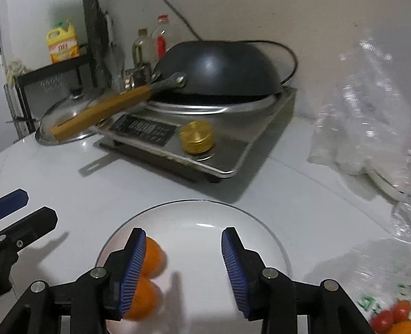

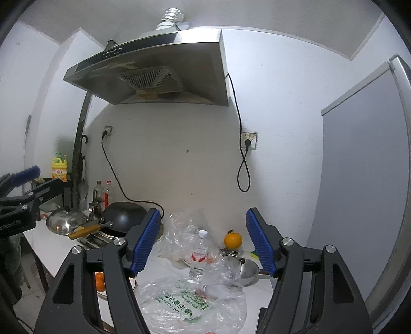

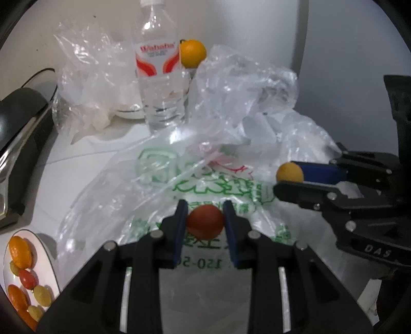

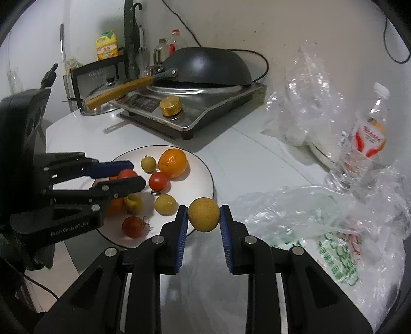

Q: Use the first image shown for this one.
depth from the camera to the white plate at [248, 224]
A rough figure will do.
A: approximately 213 millimetres
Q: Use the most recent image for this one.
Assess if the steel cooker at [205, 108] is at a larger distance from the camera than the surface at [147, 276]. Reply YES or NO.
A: YES
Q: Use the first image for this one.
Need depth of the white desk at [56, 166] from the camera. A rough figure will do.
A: approximately 358 millimetres
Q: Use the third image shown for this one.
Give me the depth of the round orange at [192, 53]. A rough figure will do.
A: approximately 344 millimetres
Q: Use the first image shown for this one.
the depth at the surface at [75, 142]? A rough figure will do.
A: approximately 443 millimetres
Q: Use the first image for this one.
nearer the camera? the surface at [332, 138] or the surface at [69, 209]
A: the surface at [69, 209]
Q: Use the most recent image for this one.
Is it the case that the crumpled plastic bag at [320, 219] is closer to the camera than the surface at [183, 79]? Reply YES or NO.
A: YES
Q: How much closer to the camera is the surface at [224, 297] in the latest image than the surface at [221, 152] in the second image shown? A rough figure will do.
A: 738 millimetres
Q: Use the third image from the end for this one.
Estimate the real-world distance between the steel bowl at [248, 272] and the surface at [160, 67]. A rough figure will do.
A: approximately 971 millimetres
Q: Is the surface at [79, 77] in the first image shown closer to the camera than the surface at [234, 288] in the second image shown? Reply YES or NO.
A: NO
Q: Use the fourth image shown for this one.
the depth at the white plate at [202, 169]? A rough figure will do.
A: approximately 229 millimetres
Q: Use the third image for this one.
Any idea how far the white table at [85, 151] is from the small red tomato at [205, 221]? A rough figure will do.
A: approximately 261 millimetres
